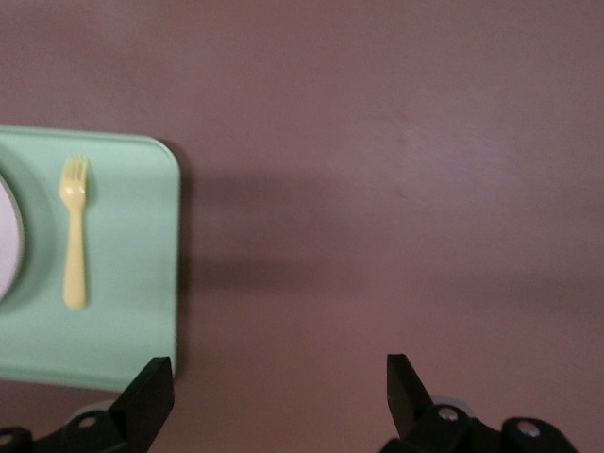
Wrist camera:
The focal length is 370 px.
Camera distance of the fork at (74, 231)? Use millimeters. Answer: About 375 millimeters
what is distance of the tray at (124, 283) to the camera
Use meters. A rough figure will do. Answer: About 0.38 meters
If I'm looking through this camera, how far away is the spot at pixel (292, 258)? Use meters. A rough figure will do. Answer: About 0.37 meters
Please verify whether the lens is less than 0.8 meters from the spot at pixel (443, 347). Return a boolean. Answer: True
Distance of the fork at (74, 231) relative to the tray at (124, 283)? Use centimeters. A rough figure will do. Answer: About 7 centimeters
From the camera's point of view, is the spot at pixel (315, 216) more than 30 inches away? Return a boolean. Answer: False
